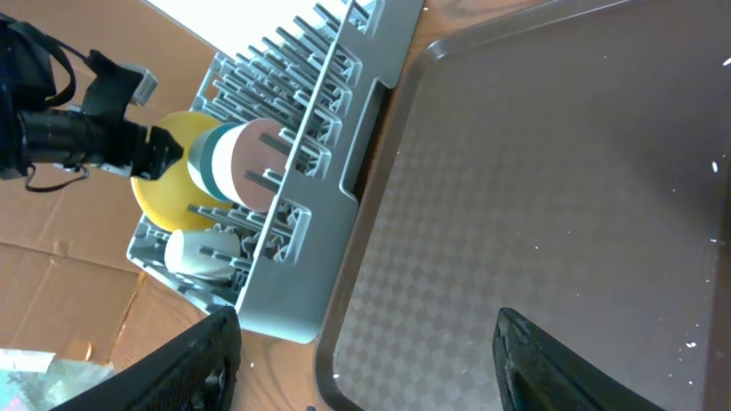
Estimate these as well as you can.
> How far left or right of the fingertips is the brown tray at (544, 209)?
Maybe 5.4 inches right.
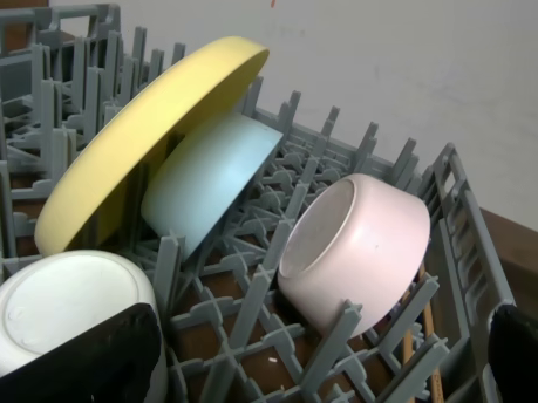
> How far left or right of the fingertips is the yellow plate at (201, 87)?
Maybe 2.1 inches left.
